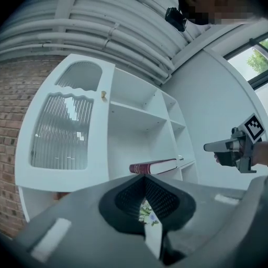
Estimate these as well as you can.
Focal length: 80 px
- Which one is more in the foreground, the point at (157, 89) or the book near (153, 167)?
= book near (153, 167)
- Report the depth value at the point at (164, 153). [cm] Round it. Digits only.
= 50
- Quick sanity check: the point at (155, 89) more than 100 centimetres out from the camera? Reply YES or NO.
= NO.
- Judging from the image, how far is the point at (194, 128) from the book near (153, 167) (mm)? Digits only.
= 887
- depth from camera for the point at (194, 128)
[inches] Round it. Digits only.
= 32
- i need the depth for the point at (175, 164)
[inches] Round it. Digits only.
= 13
